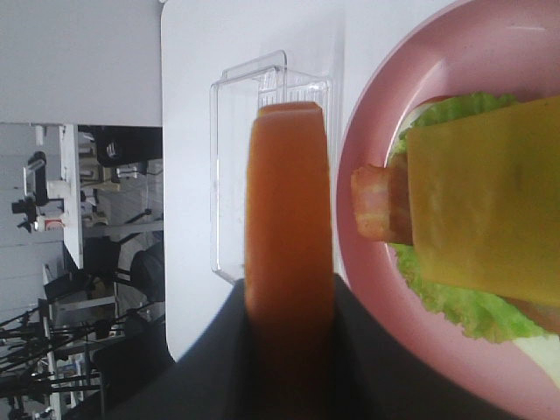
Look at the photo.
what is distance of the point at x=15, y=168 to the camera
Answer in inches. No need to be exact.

approx. 175 in

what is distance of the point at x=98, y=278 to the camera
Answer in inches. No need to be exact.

approx. 120 in

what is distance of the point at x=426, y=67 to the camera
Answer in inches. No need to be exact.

approx. 10 in

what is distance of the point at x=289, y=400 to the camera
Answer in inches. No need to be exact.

approx. 3 in

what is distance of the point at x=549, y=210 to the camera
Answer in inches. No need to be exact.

approx. 7 in

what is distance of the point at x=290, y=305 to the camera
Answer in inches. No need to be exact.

approx. 3 in

